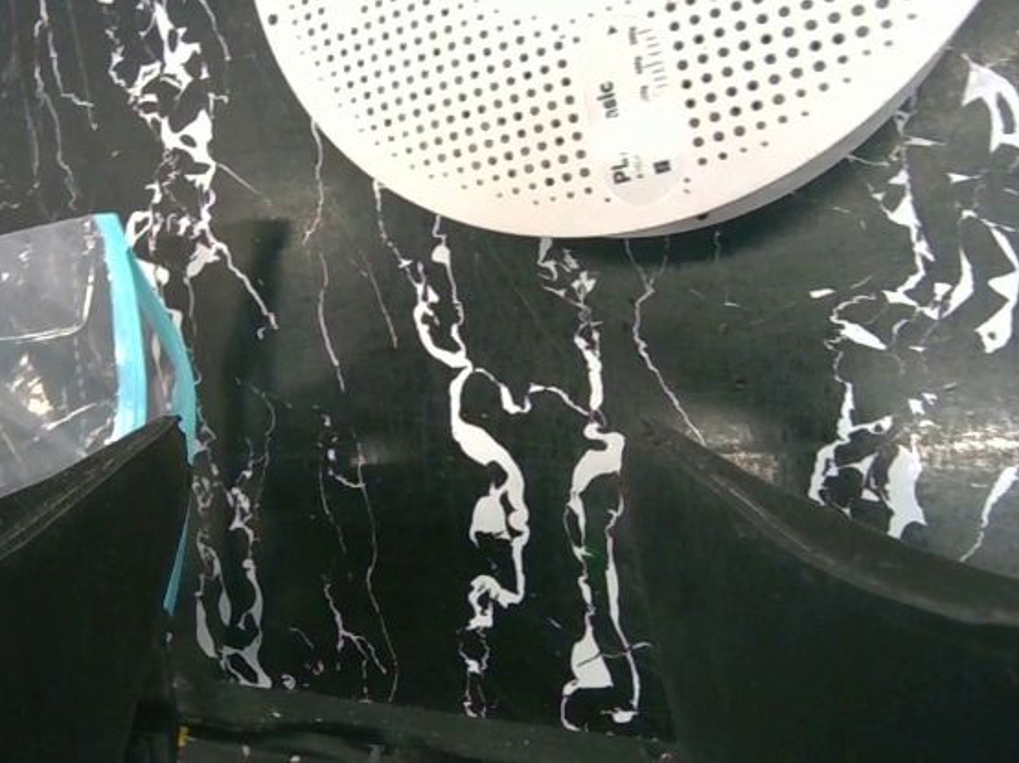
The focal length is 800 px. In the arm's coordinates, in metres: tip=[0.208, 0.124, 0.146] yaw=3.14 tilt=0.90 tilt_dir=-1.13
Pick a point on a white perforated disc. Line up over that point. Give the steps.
White perforated disc: at (663, 46)
Where the gripper would land: (596, 355)
Error right in the image ≈ 0.034 m
Error up in the image ≈ 0.082 m
Image right, in the arm's axes = (cos(yaw), sin(yaw)) = (cos(3.14), sin(3.14)) = (-1.000, 0.002)
Image up, in the arm's axes = (-sin(yaw), cos(yaw)) = (-0.002, -1.000)
Move = error right × image right + error up × image up = 0.034 × (-1.000, 0.002) + 0.082 × (-0.002, -1.000) = (-0.034, -0.082) m
Goal = tip + move = (0.208, 0.124) + (-0.034, -0.082) = (0.174, 0.042) m
Length of the move = √((-0.034)² + (-0.082)²) = 0.089 m
Lined up already (within 0.02 m)? 0.089 ≥ 0.02, so no
